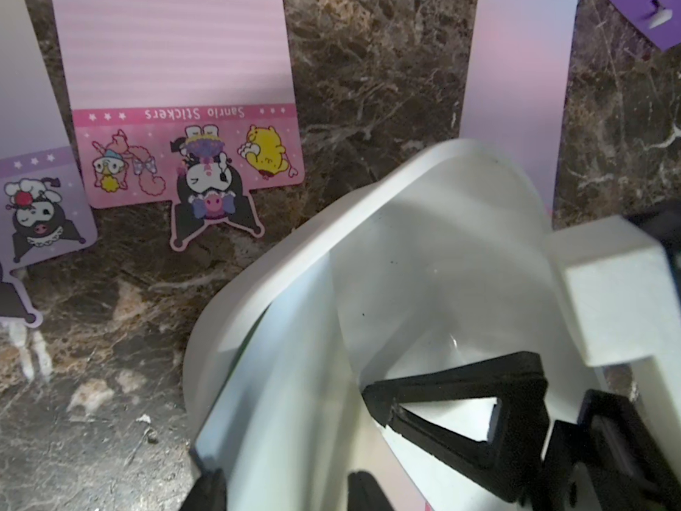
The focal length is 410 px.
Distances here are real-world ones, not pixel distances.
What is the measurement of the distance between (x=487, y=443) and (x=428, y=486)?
0.07 meters

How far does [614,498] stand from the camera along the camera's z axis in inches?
4.48

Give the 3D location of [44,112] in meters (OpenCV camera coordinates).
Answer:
(-0.105, -0.048, 0.131)

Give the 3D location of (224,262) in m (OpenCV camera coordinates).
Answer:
(-0.051, 0.003, 0.171)

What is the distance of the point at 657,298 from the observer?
0.10 meters

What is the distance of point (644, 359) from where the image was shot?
10.9 centimetres

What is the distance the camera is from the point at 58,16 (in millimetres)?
133

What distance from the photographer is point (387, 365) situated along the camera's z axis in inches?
8.54

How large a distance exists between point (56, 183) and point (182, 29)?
0.08m

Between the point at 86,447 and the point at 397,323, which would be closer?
the point at 86,447

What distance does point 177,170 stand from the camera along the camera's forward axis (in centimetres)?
15.8

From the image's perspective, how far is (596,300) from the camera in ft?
0.34

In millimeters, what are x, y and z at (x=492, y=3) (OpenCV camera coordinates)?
(89, -143, 265)

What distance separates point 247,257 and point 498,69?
0.646 feet

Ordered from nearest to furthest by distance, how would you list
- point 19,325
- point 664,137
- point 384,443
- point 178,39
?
point 19,325 → point 178,39 → point 384,443 → point 664,137

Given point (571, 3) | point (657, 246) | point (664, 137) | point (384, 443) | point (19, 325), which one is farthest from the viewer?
point (664, 137)

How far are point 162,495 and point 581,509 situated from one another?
14.4cm

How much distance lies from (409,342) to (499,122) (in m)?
0.14

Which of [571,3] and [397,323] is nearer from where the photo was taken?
[397,323]

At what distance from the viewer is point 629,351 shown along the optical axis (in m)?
0.11

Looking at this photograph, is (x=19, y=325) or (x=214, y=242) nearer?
(x=19, y=325)

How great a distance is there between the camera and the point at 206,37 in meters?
0.17

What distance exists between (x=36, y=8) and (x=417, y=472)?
0.856 ft
